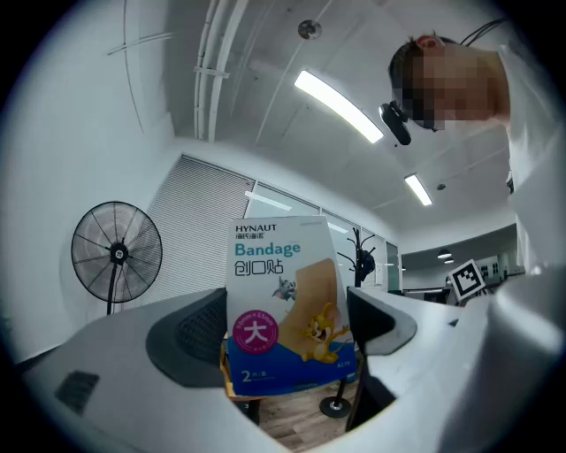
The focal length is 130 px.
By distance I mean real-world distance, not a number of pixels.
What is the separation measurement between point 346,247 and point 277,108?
2599 mm

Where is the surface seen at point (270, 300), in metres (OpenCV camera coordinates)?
(-0.009, 0.047, 0.077)

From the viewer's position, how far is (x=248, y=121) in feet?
6.185

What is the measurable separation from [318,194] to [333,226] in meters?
0.613

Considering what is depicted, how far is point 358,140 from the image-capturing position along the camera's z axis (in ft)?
6.383

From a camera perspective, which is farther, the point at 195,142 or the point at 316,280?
the point at 195,142

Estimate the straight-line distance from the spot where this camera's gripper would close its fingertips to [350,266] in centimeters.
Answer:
236.8

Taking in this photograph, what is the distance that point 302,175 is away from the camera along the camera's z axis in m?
2.149

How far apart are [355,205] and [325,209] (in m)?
0.930

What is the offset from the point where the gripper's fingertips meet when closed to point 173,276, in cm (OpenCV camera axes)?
(-111.4, 45.1, 94.0)

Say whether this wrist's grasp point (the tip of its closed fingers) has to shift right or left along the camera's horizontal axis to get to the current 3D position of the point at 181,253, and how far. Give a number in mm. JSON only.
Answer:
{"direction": "left", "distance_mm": 1062}

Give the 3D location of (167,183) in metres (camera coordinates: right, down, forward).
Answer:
(-1.376, -0.496, 1.223)

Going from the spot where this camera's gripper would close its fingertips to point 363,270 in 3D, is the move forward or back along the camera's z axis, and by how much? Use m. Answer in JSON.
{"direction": "forward", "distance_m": 0.902}

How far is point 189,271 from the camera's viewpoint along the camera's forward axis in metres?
1.139

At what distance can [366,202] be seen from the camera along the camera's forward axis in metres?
2.849

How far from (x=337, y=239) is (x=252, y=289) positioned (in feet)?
7.317

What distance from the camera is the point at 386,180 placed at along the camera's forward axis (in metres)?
2.460

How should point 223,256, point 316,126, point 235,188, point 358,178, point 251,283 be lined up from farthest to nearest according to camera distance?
point 358,178, point 316,126, point 235,188, point 223,256, point 251,283

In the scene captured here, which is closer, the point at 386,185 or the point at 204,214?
the point at 204,214

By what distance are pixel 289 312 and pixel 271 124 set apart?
2642 millimetres

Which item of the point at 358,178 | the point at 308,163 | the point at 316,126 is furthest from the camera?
the point at 358,178

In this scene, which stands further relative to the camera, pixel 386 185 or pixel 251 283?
pixel 386 185

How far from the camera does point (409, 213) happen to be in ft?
9.533

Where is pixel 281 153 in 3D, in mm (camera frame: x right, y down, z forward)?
(-59, -1222, 2084)

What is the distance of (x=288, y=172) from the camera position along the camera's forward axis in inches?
80.57

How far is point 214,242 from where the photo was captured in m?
1.328

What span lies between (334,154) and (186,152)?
8.512 feet
